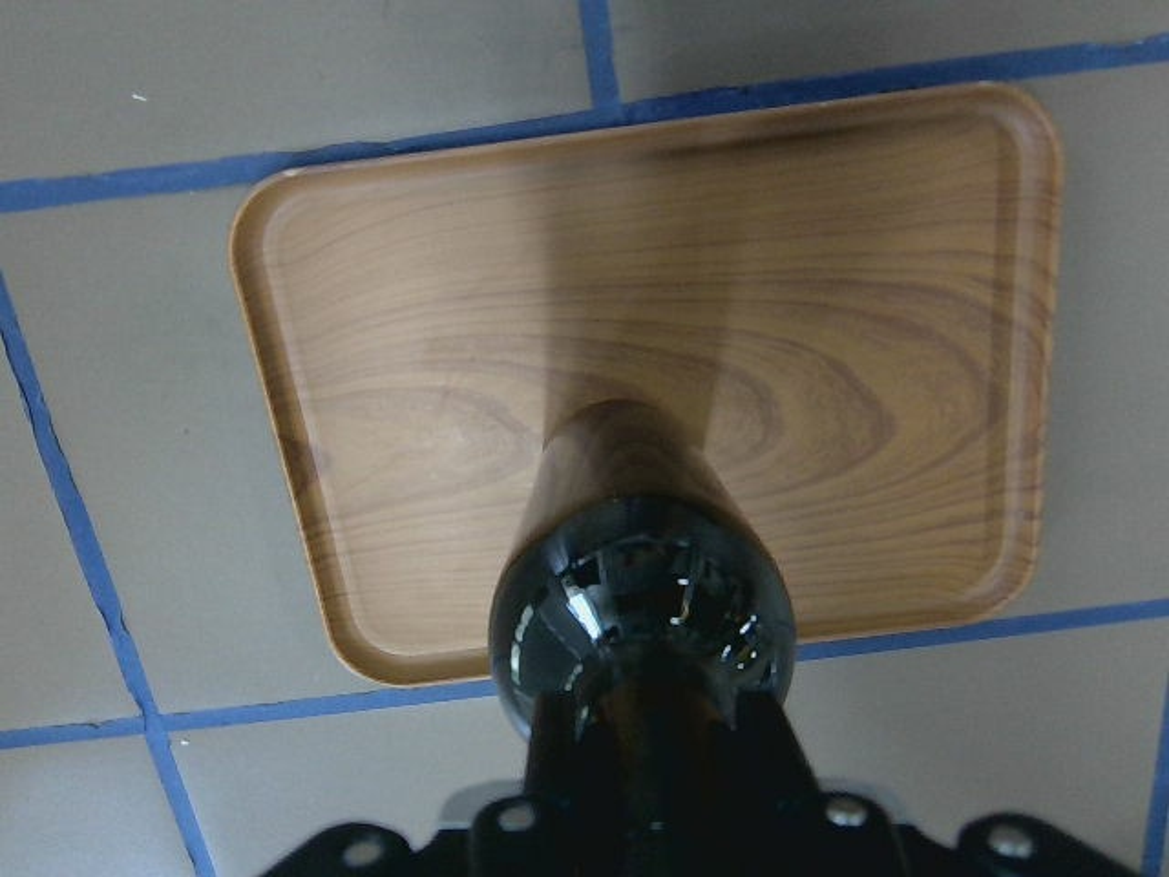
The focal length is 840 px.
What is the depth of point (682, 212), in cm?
32.1
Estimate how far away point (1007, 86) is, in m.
0.307
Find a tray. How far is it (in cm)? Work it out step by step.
Location: (822, 282)
Endpoints: (279, 435), (1048, 344)
Apparent size = √((1048 − 279)² + (435 − 344)²) = 774 px
Real size ≈ 31.5 cm
Distance from the camera = focal length × real size / apparent size = 840 × 31.5 / 774 = 34.2 cm
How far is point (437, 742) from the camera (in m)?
0.405
